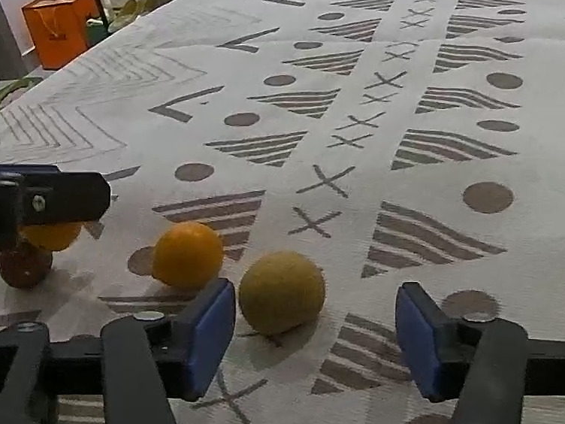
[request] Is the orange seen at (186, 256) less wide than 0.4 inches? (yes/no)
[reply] no
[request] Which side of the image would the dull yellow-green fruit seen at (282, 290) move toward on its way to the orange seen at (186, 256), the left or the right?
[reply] left
